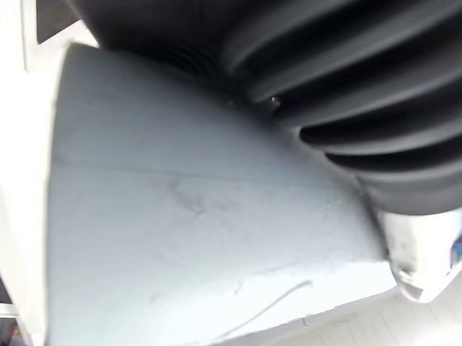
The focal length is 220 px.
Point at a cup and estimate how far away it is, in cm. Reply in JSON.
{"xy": [187, 231], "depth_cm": 5.9}
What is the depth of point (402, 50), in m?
0.047
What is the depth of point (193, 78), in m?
0.063
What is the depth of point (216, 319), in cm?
6.3
